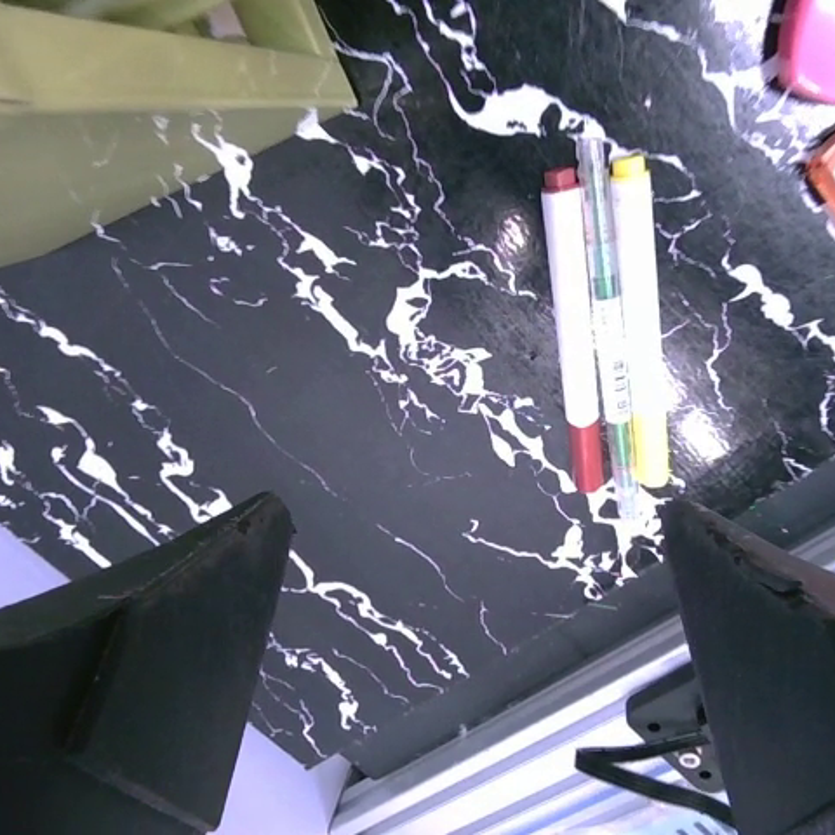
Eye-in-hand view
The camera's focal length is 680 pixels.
> To push the dark red cap at (587, 470) off the nearer of the photo's left and right edges, which side of it do I poke, left or right? Format: JSON
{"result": "left"}
> If you counted objects on each side of the photo's vertical midline, which side's count, left or right, would include the dark red cap at (587, 470)? Format: JSON
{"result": "right"}
